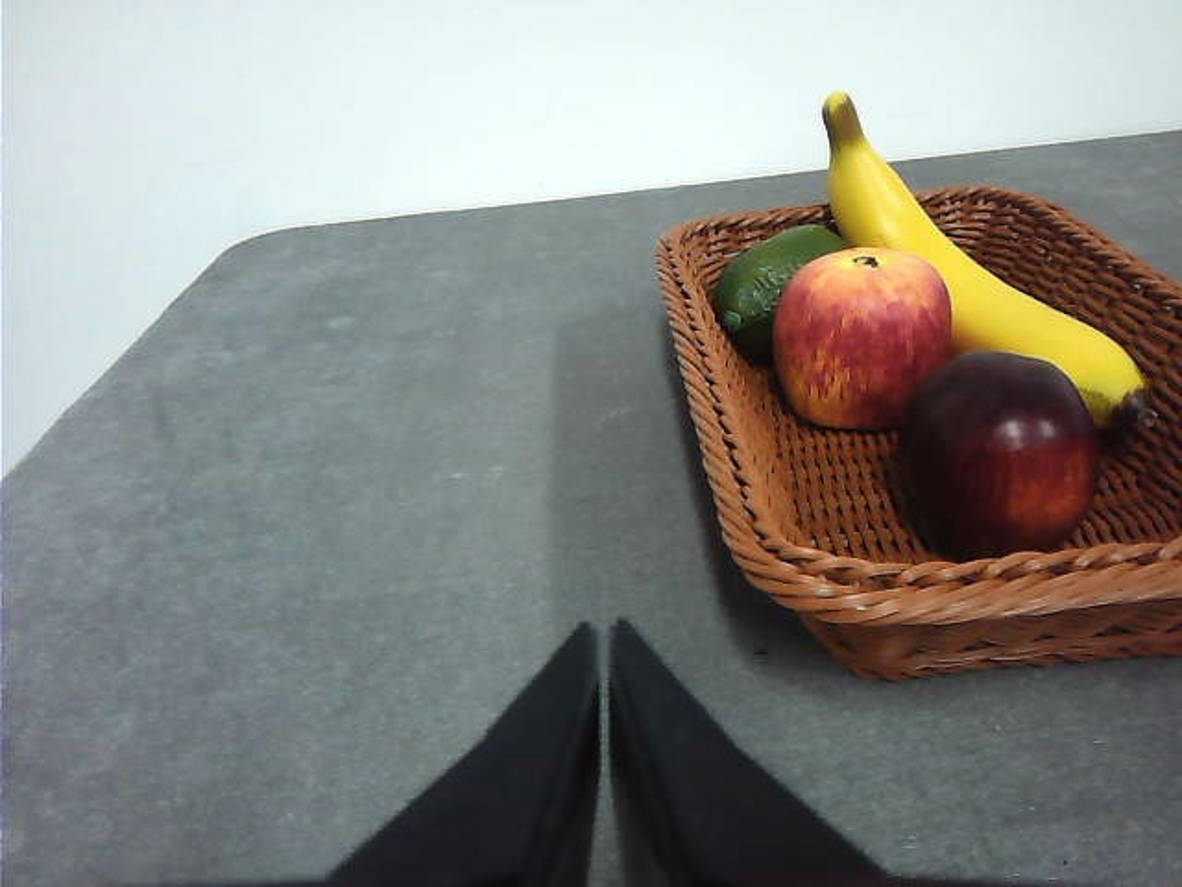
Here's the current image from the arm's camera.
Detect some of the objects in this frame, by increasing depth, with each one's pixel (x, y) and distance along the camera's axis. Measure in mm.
1. dark red plum: [1000, 449], 251 mm
2. brown wicker basket: [815, 518], 308 mm
3. green avocado: [745, 298], 383 mm
4. yellow banana: [870, 204], 394 mm

